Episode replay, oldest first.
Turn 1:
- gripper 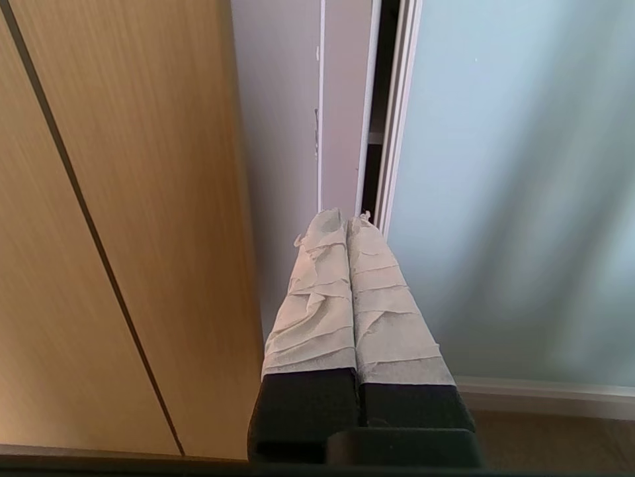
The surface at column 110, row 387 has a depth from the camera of twenty inches.
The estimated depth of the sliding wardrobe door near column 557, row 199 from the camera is twenty-two inches.
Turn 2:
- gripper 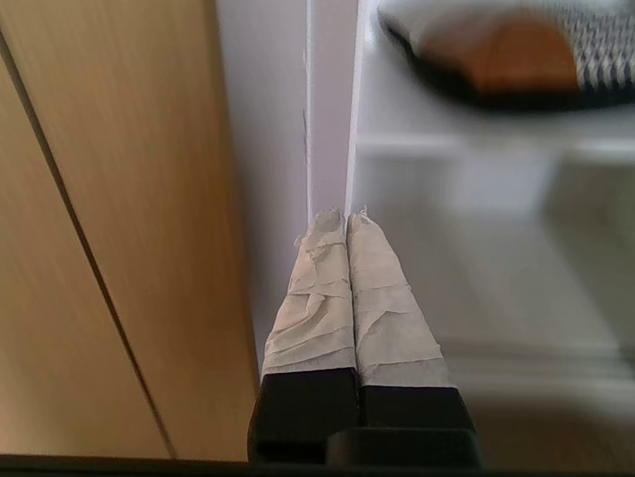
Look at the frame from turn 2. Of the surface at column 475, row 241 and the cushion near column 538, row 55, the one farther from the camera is the surface at column 475, row 241.
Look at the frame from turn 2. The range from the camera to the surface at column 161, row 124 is twelve inches.
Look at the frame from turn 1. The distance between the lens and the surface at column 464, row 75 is eighteen inches.
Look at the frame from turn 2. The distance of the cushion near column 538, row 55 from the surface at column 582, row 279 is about twenty-four inches.
